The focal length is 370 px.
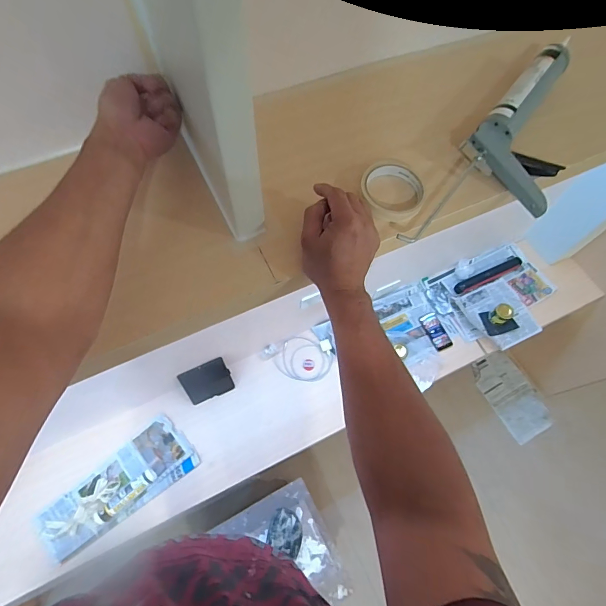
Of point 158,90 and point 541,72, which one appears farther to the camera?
point 541,72

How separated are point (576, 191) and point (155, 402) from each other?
5.790 feet

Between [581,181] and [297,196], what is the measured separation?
1.453 meters

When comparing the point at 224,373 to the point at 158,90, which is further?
the point at 224,373

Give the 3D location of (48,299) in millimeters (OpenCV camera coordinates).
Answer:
(-203, -2, 296)

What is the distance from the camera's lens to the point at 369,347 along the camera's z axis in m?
0.398

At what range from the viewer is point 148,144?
1.410 ft

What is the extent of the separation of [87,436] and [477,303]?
1.528 m

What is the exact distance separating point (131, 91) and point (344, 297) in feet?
1.098

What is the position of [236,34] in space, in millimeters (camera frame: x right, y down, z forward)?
(-97, -390, 537)

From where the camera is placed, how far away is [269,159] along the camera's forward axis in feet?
1.714

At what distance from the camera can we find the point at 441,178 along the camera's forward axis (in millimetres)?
527

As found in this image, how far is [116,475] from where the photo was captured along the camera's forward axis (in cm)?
124.5

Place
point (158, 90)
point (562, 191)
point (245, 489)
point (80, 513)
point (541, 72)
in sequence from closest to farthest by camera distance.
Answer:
point (158, 90) → point (541, 72) → point (80, 513) → point (562, 191) → point (245, 489)

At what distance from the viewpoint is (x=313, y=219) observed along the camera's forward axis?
0.434 metres

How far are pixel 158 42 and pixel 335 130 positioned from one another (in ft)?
0.841

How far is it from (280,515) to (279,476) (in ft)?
2.210

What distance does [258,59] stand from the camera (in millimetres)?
572

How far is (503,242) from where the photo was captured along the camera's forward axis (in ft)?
5.227

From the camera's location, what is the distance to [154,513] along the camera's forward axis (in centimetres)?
121.8

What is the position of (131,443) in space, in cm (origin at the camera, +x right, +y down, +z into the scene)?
(-60.3, 49.3, 129.7)

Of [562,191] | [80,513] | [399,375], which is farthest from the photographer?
[562,191]

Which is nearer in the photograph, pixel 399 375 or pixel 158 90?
pixel 399 375
